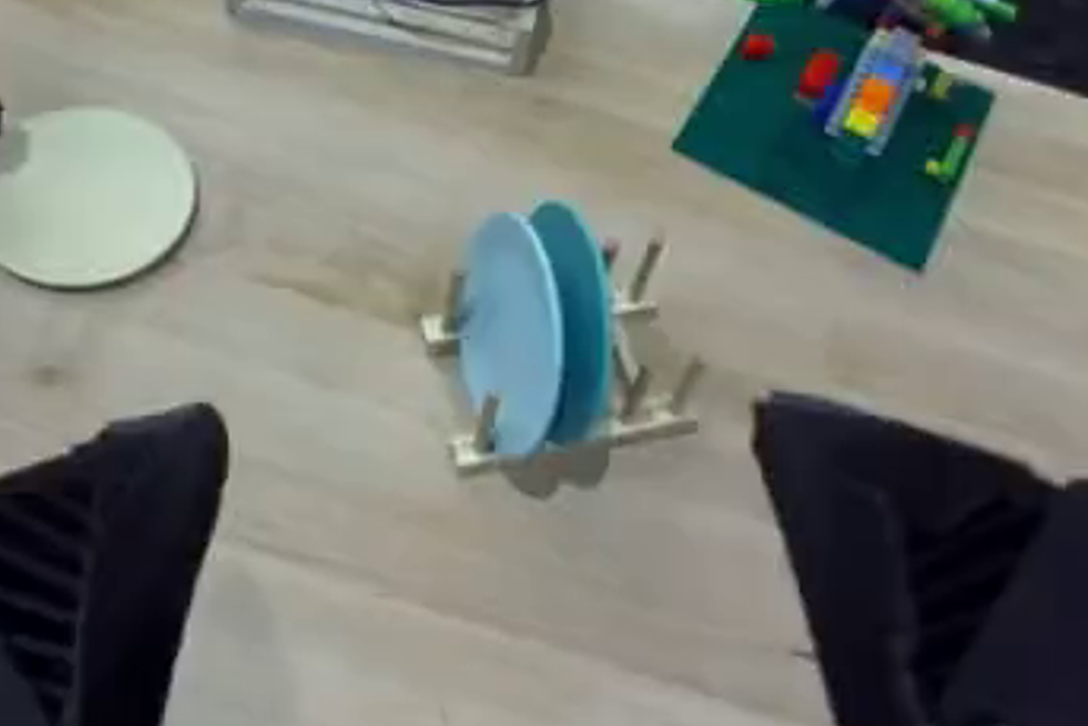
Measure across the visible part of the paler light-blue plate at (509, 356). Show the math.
Real size ≈ 10.9 cm
Edges: (512, 213), (512, 454)
Size in the image = 454 - 213 = 241 px
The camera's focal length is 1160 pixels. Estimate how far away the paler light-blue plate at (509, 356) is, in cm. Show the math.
Distance = focal length · real size / size in the image = 1160 · 10.9 / 241 = 52.5 cm
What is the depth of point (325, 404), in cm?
57.8
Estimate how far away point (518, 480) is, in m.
0.570
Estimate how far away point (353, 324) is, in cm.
60.2
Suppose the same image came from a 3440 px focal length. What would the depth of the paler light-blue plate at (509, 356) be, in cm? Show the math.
Distance = focal length · real size / size in the image = 3440 · 10.9 / 241 = 155.6 cm
